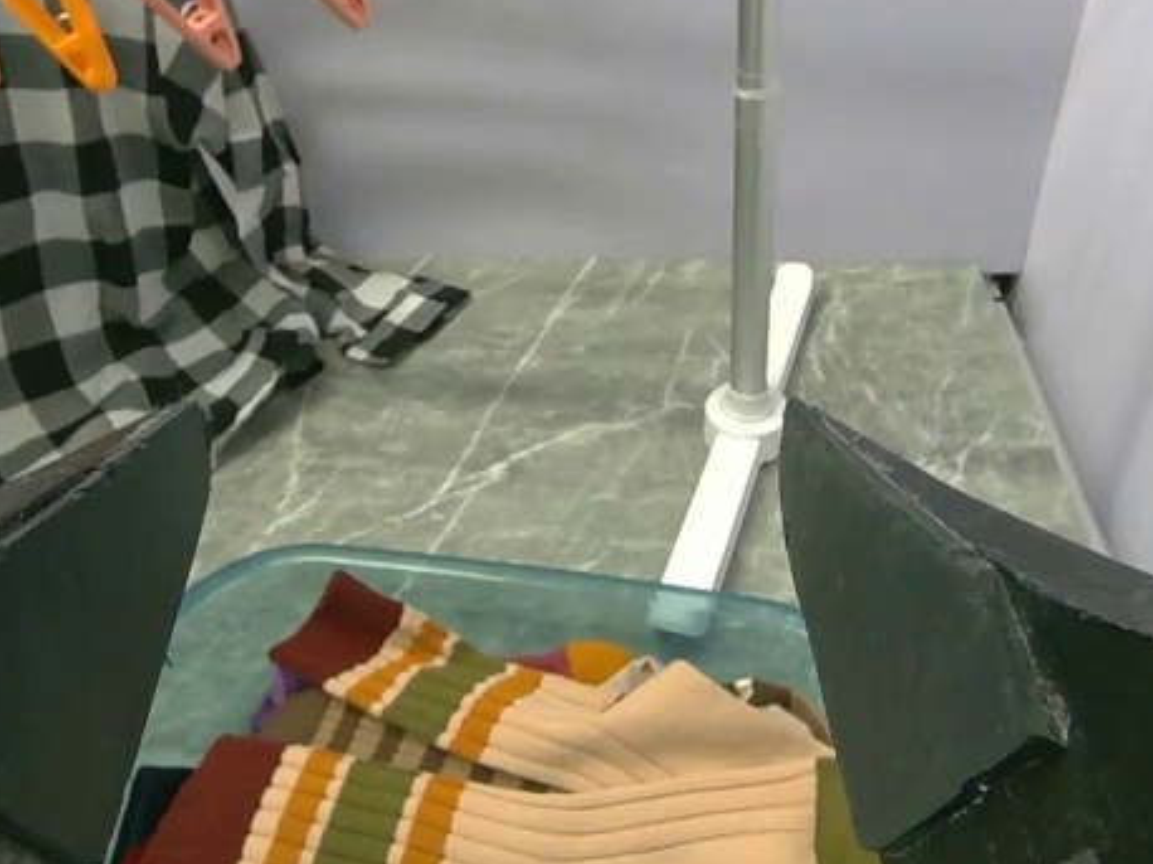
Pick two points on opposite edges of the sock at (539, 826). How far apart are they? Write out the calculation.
Physical size: about 27.9 cm
Opposite edges: (162, 826), (811, 826)
Size in pixels = 811 - 162 = 649 px
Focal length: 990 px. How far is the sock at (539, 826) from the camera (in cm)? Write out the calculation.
Depth = focal length * physical size / size in pixels = 990 * 27.9 / 649 = 42.6 cm
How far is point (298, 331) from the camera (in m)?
0.755
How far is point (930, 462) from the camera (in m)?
0.650
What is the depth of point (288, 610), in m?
0.514
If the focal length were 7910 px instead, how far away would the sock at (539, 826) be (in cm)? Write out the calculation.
Depth = focal length * physical size / size in pixels = 7910 * 27.9 / 649 = 340.0 cm
